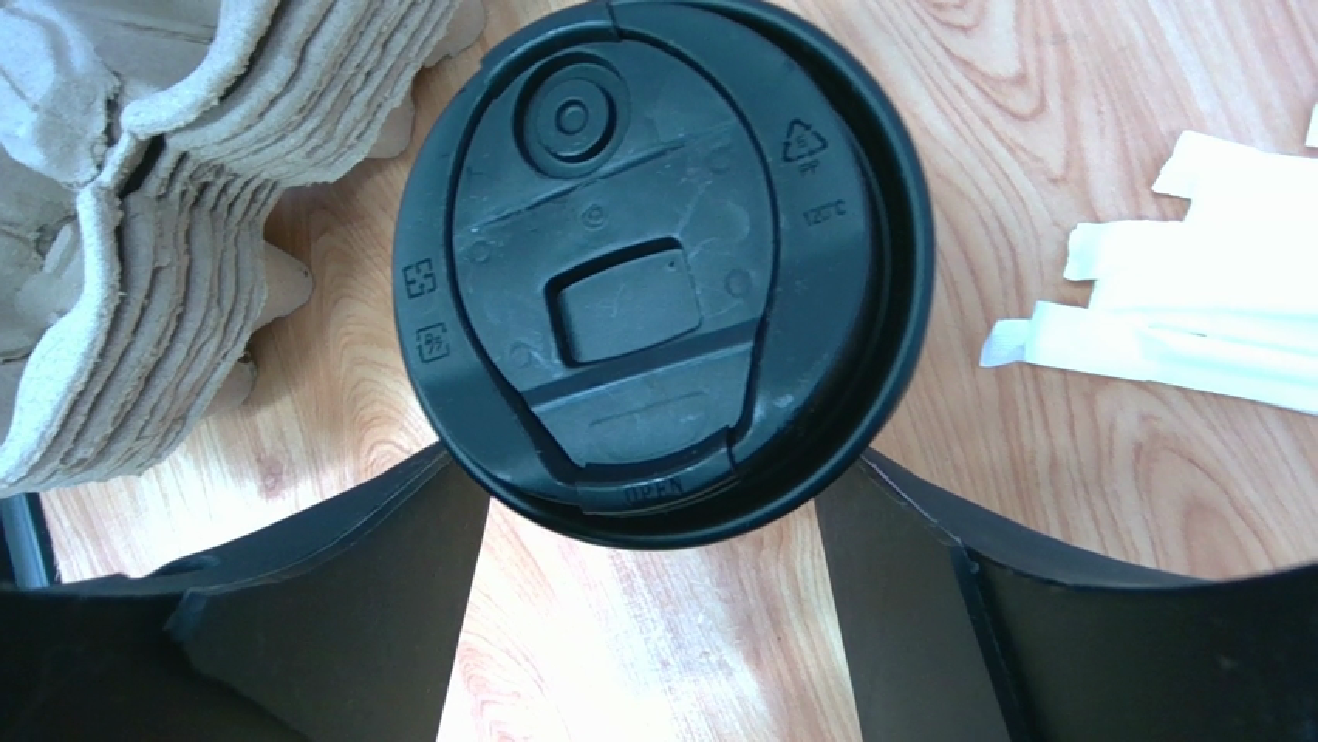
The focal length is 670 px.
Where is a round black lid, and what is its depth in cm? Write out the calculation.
Pixel: (665, 263)
Edges: (396, 273), (932, 273)
Size in the image = 932 - 396 = 536 px
Physical size ≈ 8.2 cm
Depth = focal length × physical size / size in the image = 670 × 8.2 / 536 = 10.2 cm
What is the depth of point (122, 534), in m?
0.26
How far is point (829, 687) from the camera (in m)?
0.18
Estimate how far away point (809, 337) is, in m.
0.09
